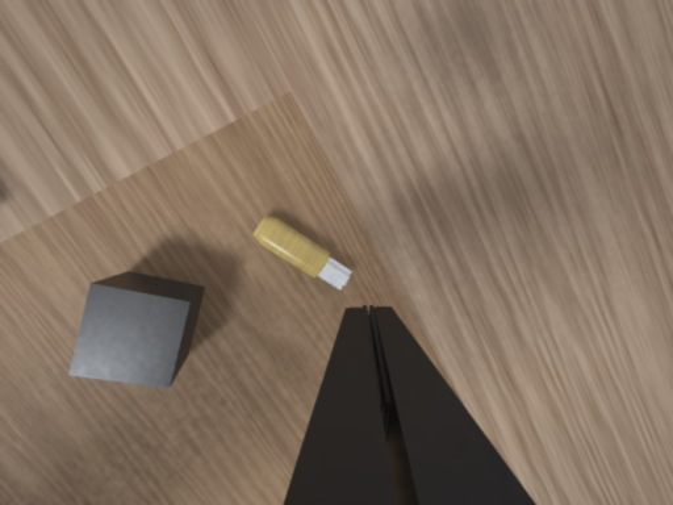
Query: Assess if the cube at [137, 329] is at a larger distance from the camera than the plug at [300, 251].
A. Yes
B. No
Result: B. No
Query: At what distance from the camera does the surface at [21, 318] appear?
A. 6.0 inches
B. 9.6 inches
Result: A. 6.0 inches
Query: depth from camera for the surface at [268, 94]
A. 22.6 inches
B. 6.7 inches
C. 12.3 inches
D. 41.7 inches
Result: B. 6.7 inches
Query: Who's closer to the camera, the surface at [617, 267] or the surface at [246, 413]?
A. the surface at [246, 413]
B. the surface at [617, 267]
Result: A. the surface at [246, 413]
